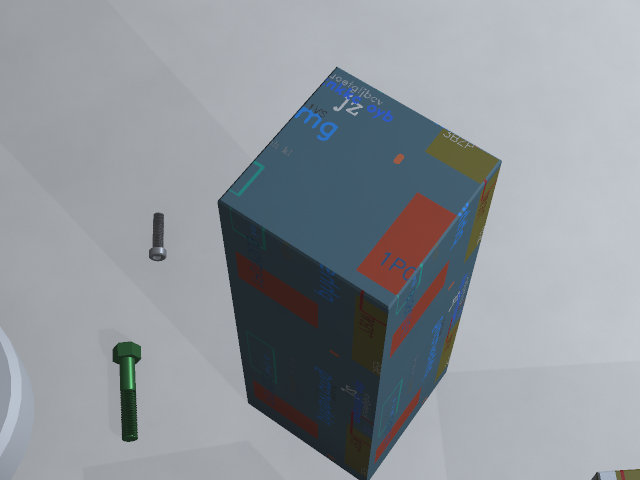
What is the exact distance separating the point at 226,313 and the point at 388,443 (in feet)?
0.374

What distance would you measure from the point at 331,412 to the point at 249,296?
0.078m

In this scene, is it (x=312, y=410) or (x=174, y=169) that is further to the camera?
(x=174, y=169)

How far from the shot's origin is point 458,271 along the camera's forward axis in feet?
1.447

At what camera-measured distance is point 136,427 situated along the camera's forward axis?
547mm

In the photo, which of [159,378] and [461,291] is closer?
[461,291]

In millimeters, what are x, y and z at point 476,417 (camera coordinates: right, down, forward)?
(78, 88, 557)

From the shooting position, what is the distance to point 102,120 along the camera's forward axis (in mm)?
643

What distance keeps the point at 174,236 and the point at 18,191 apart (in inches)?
3.65

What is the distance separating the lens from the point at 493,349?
575mm

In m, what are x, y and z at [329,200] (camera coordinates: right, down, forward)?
(0.003, -0.014, 0.387)

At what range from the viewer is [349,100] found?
0.408 meters

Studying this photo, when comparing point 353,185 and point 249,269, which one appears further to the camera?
point 249,269

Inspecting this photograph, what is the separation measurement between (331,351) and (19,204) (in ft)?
0.852

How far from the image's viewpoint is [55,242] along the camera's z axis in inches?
23.80

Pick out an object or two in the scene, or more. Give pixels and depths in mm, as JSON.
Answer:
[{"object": "bolt", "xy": [128, 386], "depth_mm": 554}]

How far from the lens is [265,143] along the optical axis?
2.086ft

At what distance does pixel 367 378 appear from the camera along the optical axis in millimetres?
428
